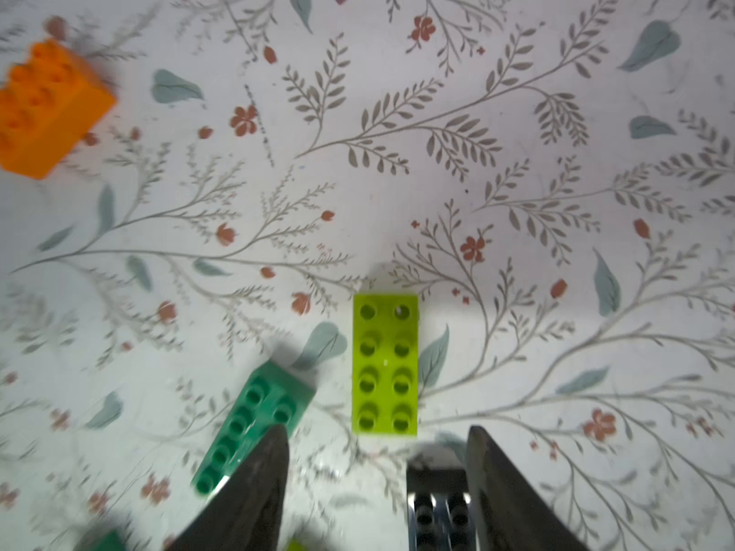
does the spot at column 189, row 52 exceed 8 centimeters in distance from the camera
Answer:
Yes
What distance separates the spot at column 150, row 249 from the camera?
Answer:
About 18.2 centimeters
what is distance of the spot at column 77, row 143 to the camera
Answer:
About 18.6 centimeters
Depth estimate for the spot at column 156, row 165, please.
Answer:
About 18.2 centimeters
